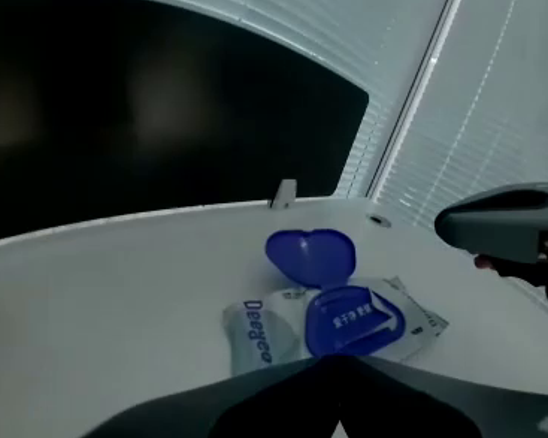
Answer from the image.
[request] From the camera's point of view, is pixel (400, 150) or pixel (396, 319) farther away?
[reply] Pixel (400, 150)
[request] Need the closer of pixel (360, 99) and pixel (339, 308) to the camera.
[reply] Pixel (339, 308)
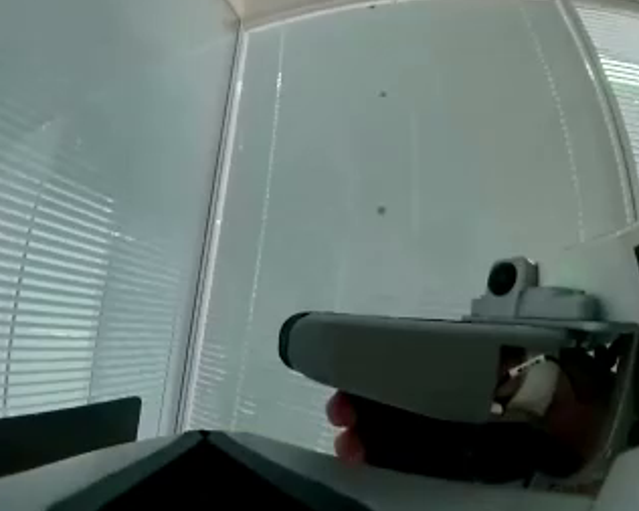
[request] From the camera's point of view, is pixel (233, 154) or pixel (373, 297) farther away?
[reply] Pixel (233, 154)
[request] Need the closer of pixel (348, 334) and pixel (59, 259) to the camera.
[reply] Pixel (348, 334)
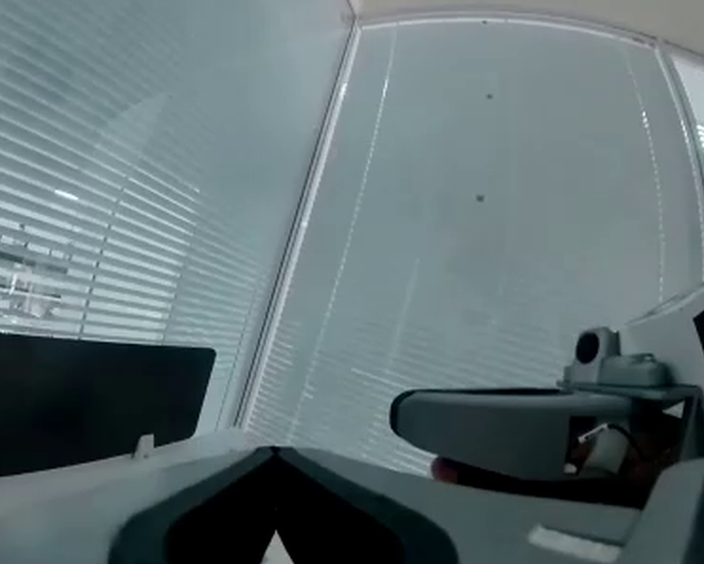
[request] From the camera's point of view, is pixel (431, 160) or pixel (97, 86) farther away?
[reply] Pixel (431, 160)
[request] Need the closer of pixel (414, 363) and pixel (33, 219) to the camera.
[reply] Pixel (33, 219)
